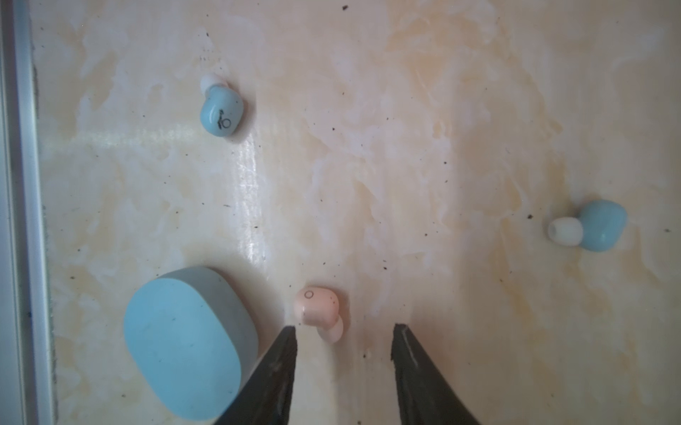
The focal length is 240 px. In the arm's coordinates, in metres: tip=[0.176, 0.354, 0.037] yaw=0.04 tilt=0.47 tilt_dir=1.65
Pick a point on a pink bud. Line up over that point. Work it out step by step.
Pink bud: at (317, 307)
Spot straight below the gripper: (344, 313)
Error right in the picture ~ -0.013 m
Error up in the picture ~ 0.006 m
Picture right, in the arm's axes = (cos(yaw), sin(yaw)) = (cos(0.04), sin(0.04)) = (0.999, 0.040)
Picture up, in the arm's axes = (-sin(yaw), cos(yaw)) = (-0.040, 0.999)
Move = error right * picture right + error up * picture up = -0.013 * (0.999, 0.040) + 0.006 * (-0.040, 0.999) = (-0.013, 0.005) m
Target = tip + move = (0.176, 0.354) + (-0.013, 0.005) = (0.163, 0.359) m
Length of the move = sqrt((-0.013)**2 + 0.005**2) = 0.014 m
Lined up before the move (within 0.02 m)? 0.014 < 0.02, so yes
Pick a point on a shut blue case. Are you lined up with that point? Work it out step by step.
Shut blue case: at (187, 341)
Spot straight below the gripper: (344, 313)
Error right in the picture ~ -0.063 m
Error up in the picture ~ -0.001 m
Picture right, in the arm's axes = (cos(yaw), sin(yaw)) = (cos(0.04), sin(0.04)) = (0.999, 0.040)
Picture up, in the arm's axes = (-sin(yaw), cos(yaw)) = (-0.040, 0.999)
Move = error right * picture right + error up * picture up = -0.063 * (0.999, 0.040) + (-0.001) * (-0.040, 0.999) = (-0.063, -0.004) m
Target = tip + move = (0.176, 0.354) + (-0.063, -0.004) = (0.113, 0.350) m
Length of the move = sqrt((-0.063)**2 + (-0.004)**2) = 0.063 m
Lined up (within 0.02 m)? 0.063 >= 0.02, so no
